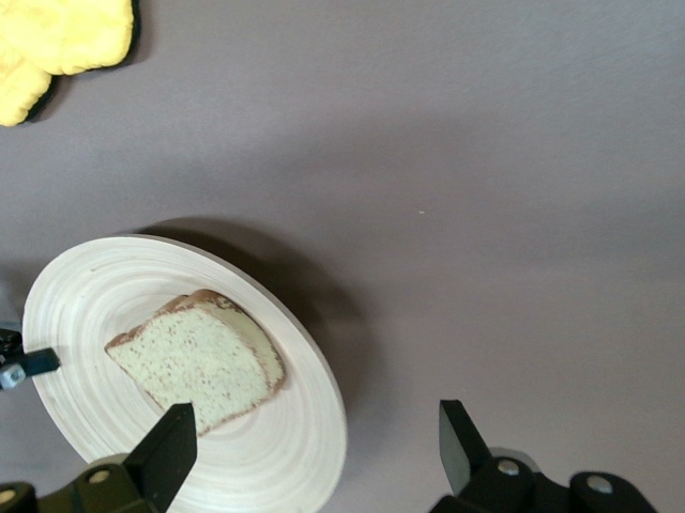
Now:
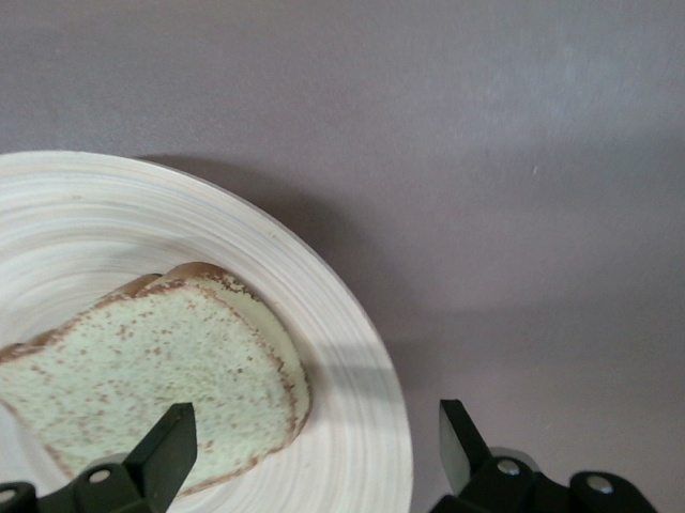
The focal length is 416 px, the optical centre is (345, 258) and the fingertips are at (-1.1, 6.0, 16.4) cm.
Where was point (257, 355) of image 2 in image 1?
[241, 346]
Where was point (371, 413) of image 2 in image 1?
[316, 379]
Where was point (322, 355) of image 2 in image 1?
[283, 343]
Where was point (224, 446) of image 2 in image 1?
[236, 396]
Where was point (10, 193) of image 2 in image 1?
[101, 257]
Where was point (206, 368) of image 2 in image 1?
[216, 352]
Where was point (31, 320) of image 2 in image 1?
[128, 319]
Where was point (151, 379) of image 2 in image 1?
[190, 357]
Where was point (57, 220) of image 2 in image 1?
[127, 269]
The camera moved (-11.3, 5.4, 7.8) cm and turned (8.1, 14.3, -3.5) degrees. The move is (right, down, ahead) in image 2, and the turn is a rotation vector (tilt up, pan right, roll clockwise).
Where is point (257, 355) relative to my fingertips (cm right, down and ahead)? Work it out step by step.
Same point in image 1: (241, 346)
Lens distortion: small
Corrected for the turn = (241, 346) rotated by (-8.1, -14.3, 3.5) degrees = (105, 412)
Shift in x = 105 − 257 = -152 px
Pixels from centre = 105 − 345 = -240 px
Depth = (focal length × move right − pixels from centre × move ahead) ÷ shift = (416 × (-11.3) − (-240) × 7.8) ÷ (-152) = (-4700.8 − (-1872)) ÷ (-152) = -2828.8 ÷ (-152) = 18.6 cm
Right of the camera = (x − centre x) × depth ÷ focal length = (257 − 345) × 18.6 ÷ 416 = -3.9 cm
Down from the camera = (y − centre y) × depth ÷ focal length = (355 − 258) × 18.6 ÷ 416 = 4.3 cm
From the fingertips = (right, down, depth) − fingertips = (-3.9, 4.3, 18.6) − (-1.1, 6.0, 16.4) = (-2.8, -1.7, 2.2) cm
Between the fingers? no
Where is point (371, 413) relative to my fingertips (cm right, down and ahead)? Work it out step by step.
Same point in image 1: (316, 379)
Lens distortion: small
Corrected for the turn = (316, 379) rotated by (-8.1, -14.3, 3.5) degrees = (192, 449)
Shift in x = 192 − 371 = -179 px
Pixels from centre = 192 − 345 = -153 px
Depth = (focal length × move right − pixels from centre × move ahead) ÷ shift = (416 × (-11.3) − (-153) × 7.8) ÷ (-179) = (-4700.8 − (-1193.4)) ÷ (-179) = -3507.4 ÷ (-179) = 19.6 cm
Right of the camera = (x − centre x) × depth ÷ focal length = (371 − 345) × 19.6 ÷ 416 = 1.2 cm
Down from the camera = (y − centre y) × depth ÷ focal length = (413 − 258) × 19.6 ÷ 416 = 7.3 cm
From the fingertips = (right, down, depth) − fingertips = (1.2, 7.3, 19.6) − (-1.1, 6.0, 16.4) = (2.3, 1.3, 3.2) cm
Between the fingers? no
